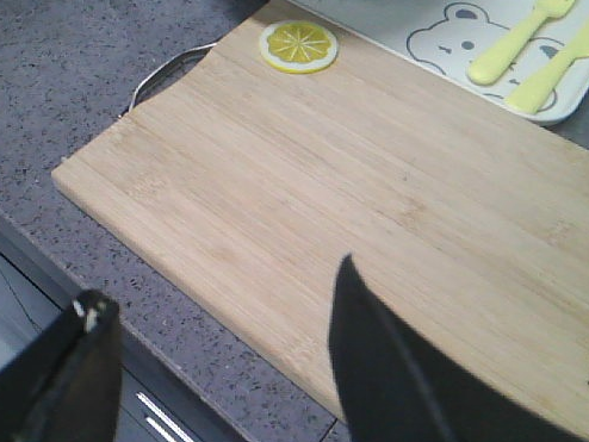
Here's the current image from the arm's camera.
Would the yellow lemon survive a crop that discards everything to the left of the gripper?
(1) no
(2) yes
(2)
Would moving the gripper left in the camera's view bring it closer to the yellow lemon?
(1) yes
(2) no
(2)
